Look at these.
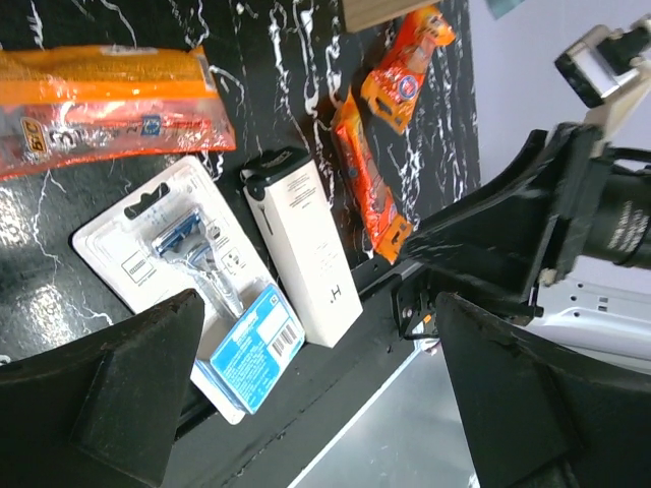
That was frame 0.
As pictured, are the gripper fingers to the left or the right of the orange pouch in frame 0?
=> right
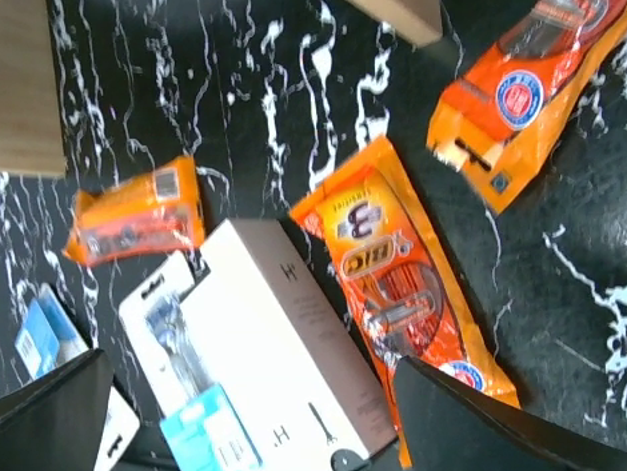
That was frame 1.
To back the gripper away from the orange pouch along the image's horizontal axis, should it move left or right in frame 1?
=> left
